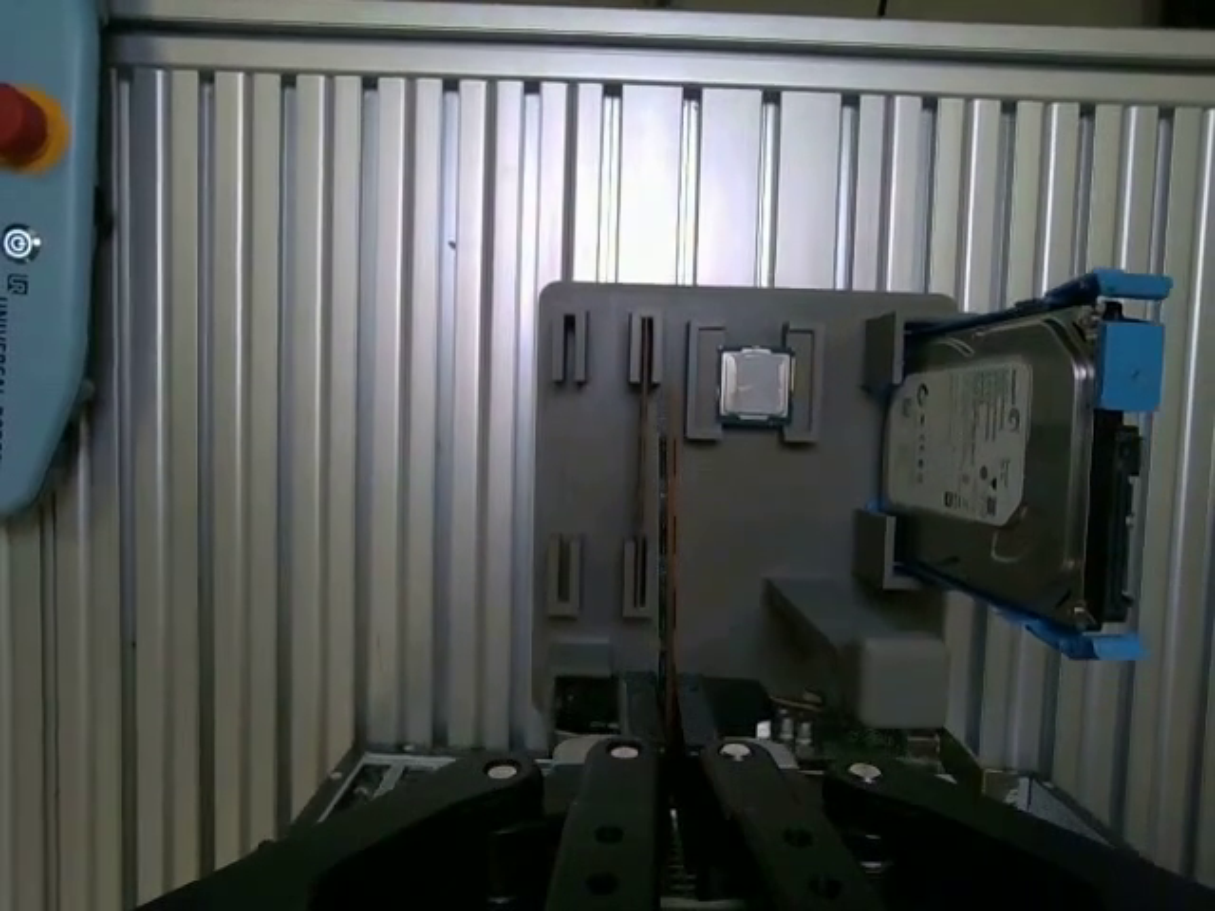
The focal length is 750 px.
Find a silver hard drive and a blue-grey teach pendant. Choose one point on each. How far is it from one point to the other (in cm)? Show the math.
Silver hard drive: pixel (997, 465), depth ≈ 26.6 cm
Blue-grey teach pendant: pixel (38, 285), depth ≈ 32.7 cm
Offset in the image plane ≈ 39.9 cm
Depth offset = 32.7 - 26.6 = 6.1 cm
Straight-line distance = sqrt(offset in the image plane^2 + depth offset^2) = sqrt(39.9^2 + 6.1^2) = 40.4 cm
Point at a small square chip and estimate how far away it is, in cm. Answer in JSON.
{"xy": [758, 386], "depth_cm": 35.5}
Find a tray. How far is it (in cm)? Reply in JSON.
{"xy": [760, 551], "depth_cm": 37.0}
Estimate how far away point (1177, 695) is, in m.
0.39
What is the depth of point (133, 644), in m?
0.38
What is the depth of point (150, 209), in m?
0.36
